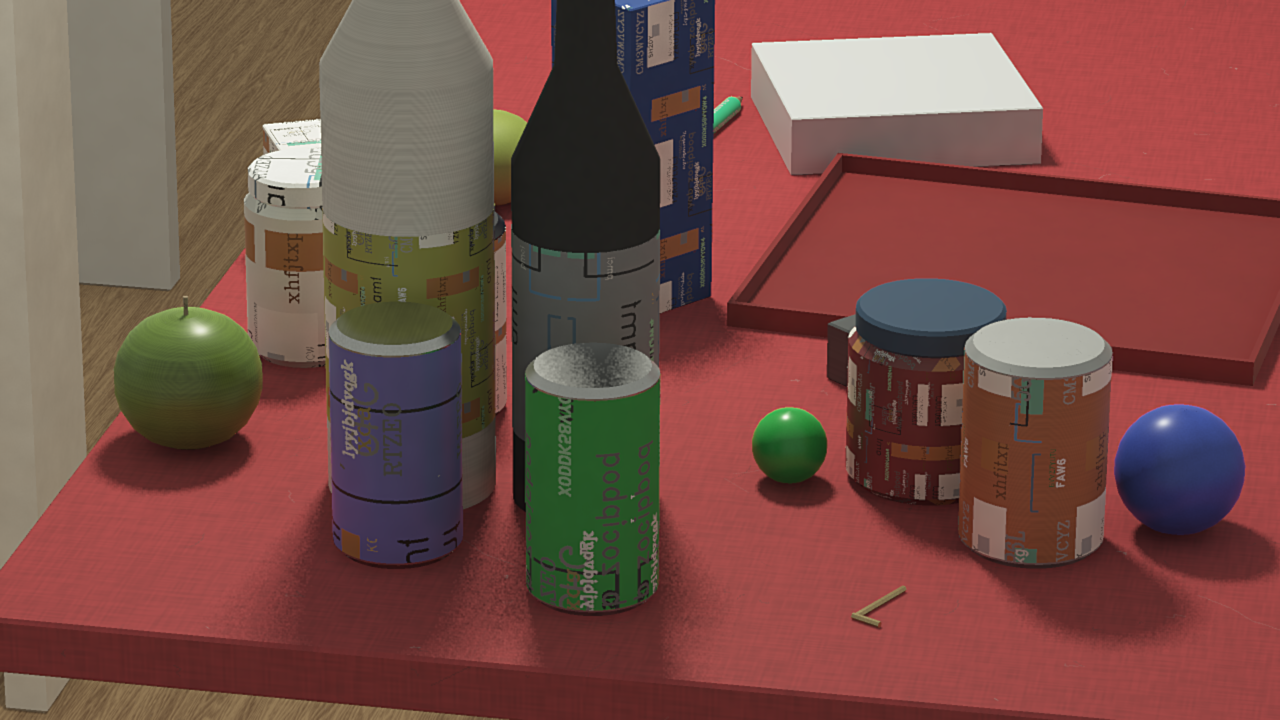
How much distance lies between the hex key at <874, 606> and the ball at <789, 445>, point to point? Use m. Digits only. 0.15
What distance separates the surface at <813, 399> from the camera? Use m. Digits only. 2.52
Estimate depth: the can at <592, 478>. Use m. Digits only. 2.24
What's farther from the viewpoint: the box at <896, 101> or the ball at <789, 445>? box
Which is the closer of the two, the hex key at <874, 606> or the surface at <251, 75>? hex key at <874, 606>
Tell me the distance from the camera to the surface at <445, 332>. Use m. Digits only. 2.29
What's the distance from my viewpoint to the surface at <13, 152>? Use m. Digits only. 3.82
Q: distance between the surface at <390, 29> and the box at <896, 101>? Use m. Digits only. 0.64
